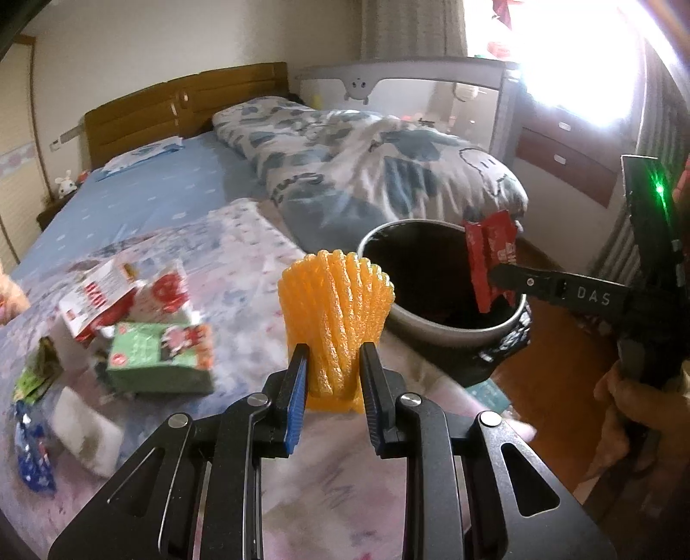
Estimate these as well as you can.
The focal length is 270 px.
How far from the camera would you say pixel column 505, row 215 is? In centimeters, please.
~16.9 cm
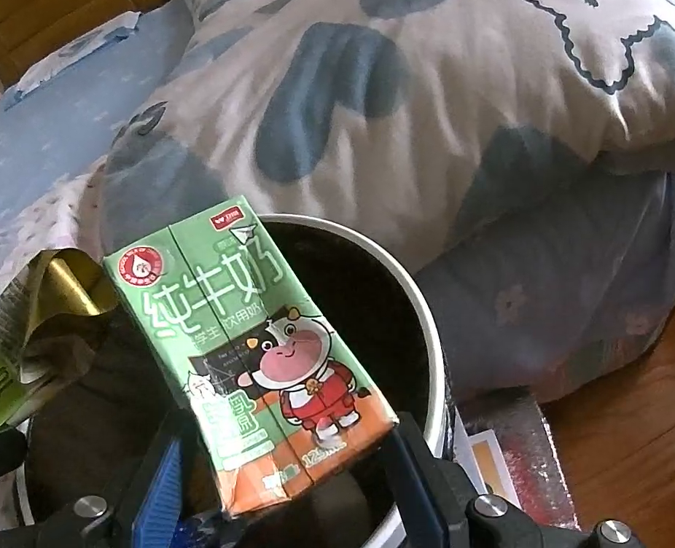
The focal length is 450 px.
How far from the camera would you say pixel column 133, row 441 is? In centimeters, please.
~22.5 cm
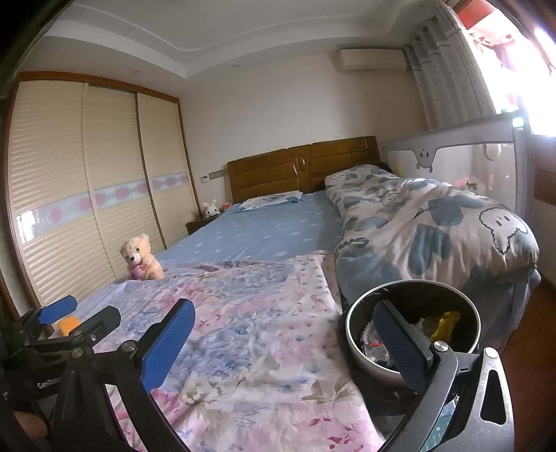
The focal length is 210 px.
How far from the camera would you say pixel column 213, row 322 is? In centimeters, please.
~36.0 cm
